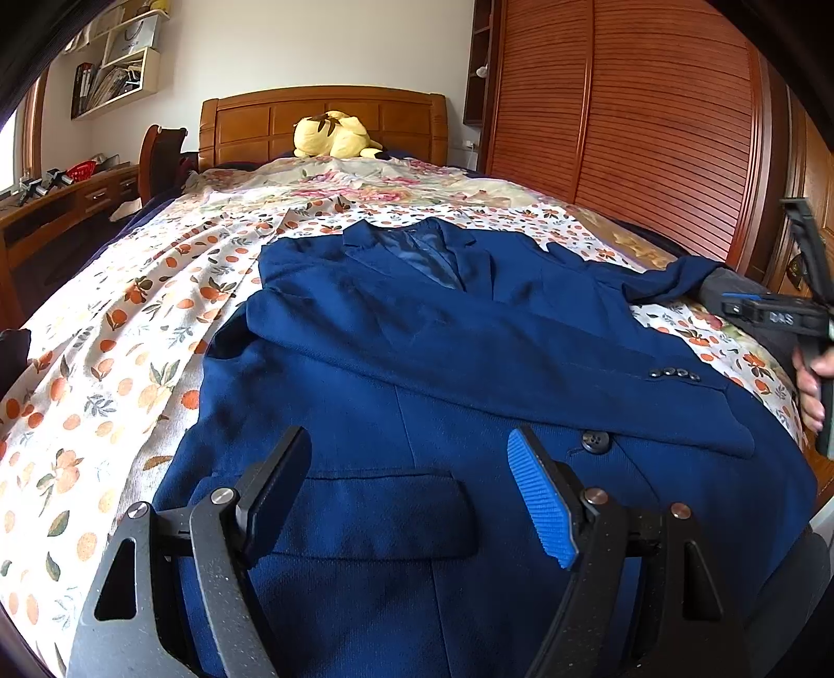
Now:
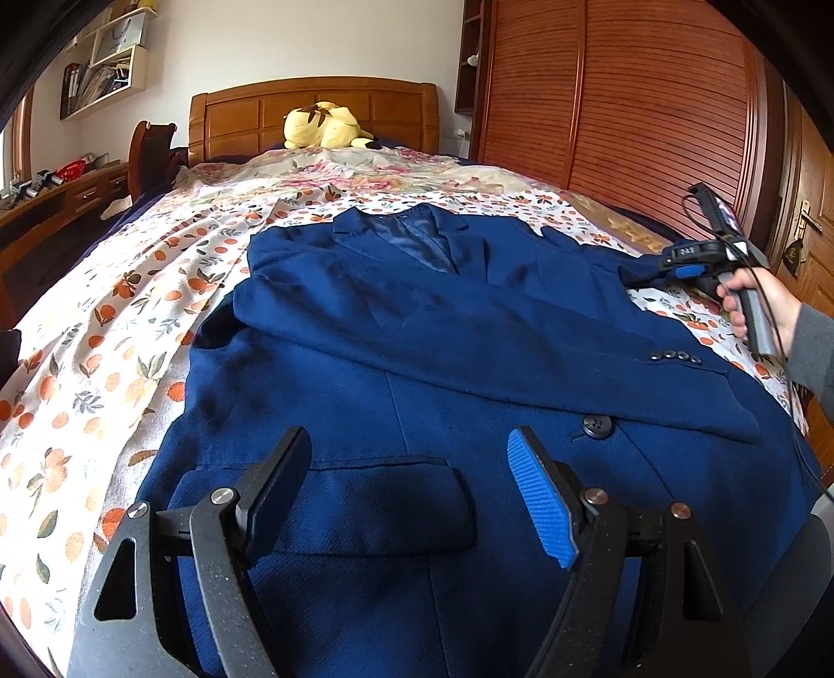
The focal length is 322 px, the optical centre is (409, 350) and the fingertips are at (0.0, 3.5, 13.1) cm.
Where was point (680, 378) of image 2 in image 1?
[678, 394]
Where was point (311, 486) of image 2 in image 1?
[324, 495]
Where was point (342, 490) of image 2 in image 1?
[353, 499]
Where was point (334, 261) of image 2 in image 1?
[344, 275]
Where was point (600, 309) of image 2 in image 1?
[603, 326]
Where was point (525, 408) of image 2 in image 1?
[526, 423]
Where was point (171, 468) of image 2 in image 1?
[187, 474]
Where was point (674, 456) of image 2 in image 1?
[670, 472]
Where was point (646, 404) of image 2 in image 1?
[644, 421]
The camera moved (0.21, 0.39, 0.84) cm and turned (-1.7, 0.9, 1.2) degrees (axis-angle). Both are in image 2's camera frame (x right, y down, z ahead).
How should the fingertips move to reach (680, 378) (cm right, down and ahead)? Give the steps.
Match in image 1: (678, 394)
Lens distortion: too large to triangulate
Estimated depth ≈ 18.8 cm
Right of the camera ≈ 21.7 cm
Down from the camera ≈ 2.2 cm
From the fingertips = (right, down, depth) − fingertips = (21.7, 2.2, 18.8) − (0.0, 3.5, 13.1) = (21.7, -1.3, 5.7) cm
Is that point where the fingertips would close? no
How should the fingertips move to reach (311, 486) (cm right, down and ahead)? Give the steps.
Match in image 1: (324, 495)
Lens distortion: noticeable, but triangulation still works here
Without the rotation = (324, 495) rotated by (1.7, -0.9, -1.2) degrees = (323, 486)
Shift in x = 323 − 311 = 12 px
Pixels from centre = 323 − 409 = -86 px
Depth = (focal length × move right − pixels from centre × move ahead) ÷ shift = (322 × 0.21 − (-86) × 0.84) ÷ 12 = (67.62 − (-72.24)) ÷ 12 = 139.86 ÷ 12 = 11.7 cm
Right of the camera ≈ -3.9 cm
Down from the camera ≈ 5.5 cm
From the fingertips = (right, down, depth) − fingertips = (-3.9, 5.5, 11.7) − (0.0, 3.5, 13.1) = (-3.9, 2.0, -1.4) cm
Is that point where the fingertips would close? maybe
